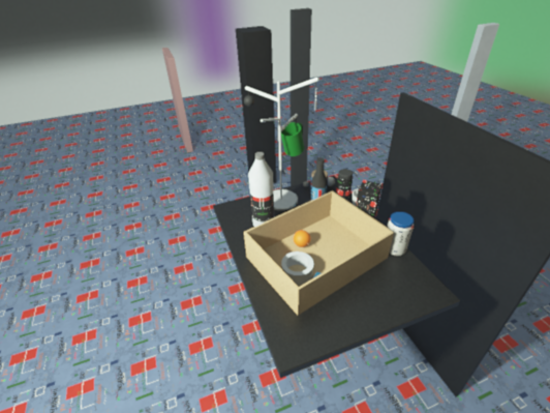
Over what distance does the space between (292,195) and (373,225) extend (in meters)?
0.425

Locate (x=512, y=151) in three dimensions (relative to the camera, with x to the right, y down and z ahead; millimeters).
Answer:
(770, -177, 1089)

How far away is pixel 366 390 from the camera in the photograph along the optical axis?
1.704 metres

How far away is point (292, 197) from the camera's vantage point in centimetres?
147.0

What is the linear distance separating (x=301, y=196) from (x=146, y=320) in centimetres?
131.1

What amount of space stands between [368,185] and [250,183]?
425mm

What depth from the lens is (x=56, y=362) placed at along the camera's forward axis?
1873 mm

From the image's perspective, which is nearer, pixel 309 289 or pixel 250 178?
pixel 309 289

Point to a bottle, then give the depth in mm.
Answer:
(318, 180), 1318 mm

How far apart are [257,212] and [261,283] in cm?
28.4

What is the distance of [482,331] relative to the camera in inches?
55.02

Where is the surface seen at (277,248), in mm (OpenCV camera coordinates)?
(10, 156, 1234)

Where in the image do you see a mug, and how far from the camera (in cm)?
(295, 141), 132.2 cm

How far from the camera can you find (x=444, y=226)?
1455mm

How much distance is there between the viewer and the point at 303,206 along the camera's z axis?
1247mm

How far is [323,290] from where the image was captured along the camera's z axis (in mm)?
1026

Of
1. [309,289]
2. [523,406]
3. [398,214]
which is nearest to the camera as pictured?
[309,289]

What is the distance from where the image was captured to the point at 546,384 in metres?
1.700

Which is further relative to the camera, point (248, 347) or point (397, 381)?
point (248, 347)
